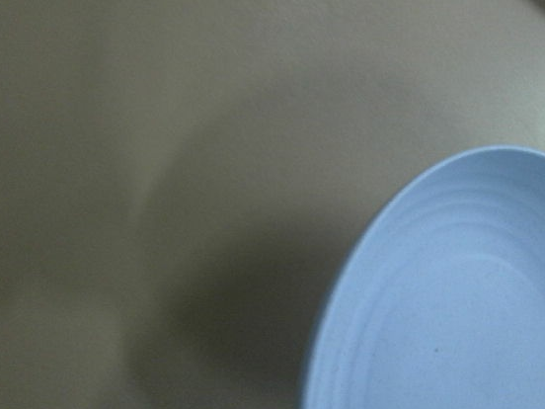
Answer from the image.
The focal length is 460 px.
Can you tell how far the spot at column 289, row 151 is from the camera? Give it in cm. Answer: Roughly 21.7 centimetres
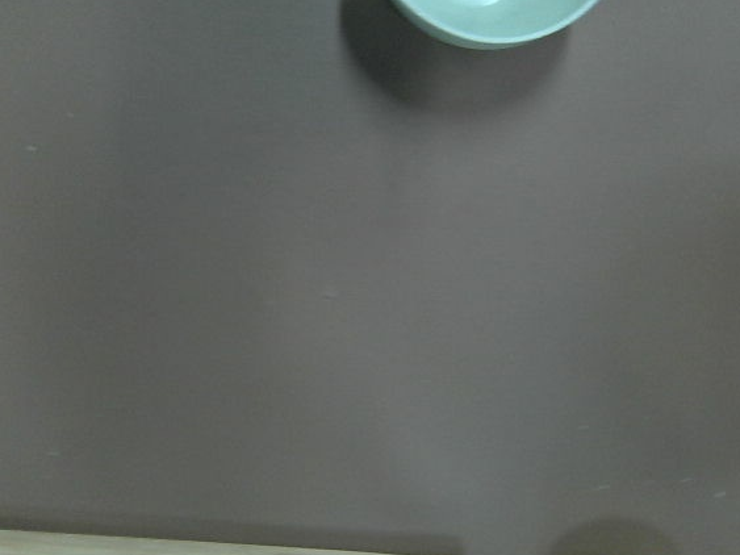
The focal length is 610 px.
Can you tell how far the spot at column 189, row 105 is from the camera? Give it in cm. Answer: Roughly 34.8 centimetres
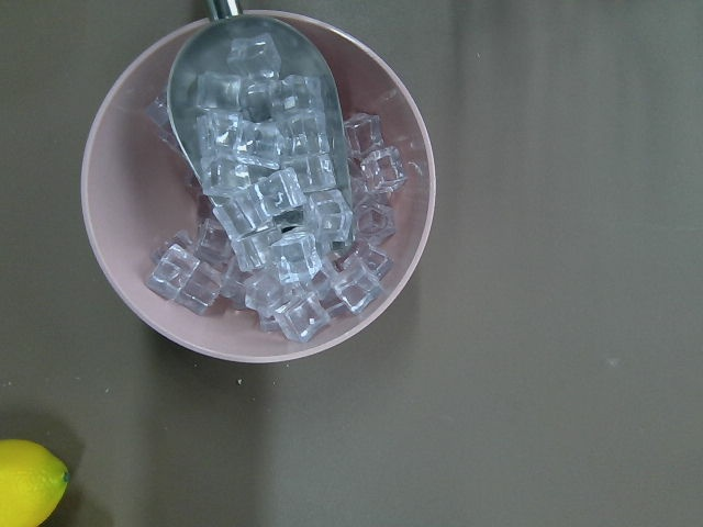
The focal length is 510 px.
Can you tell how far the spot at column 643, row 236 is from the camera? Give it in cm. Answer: Roughly 38.1 centimetres
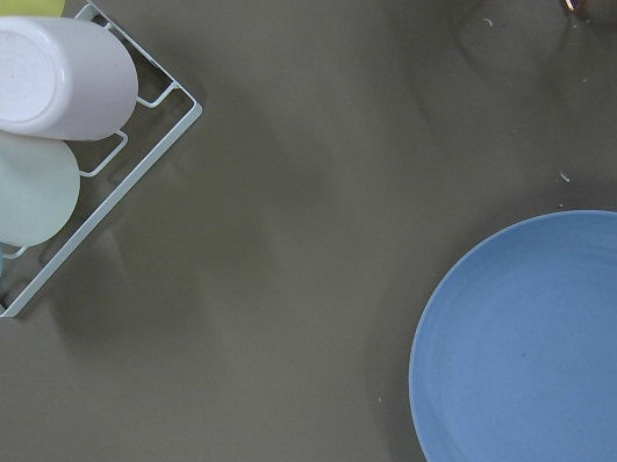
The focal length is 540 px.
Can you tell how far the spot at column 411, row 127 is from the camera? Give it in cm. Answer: Roughly 39.6 centimetres
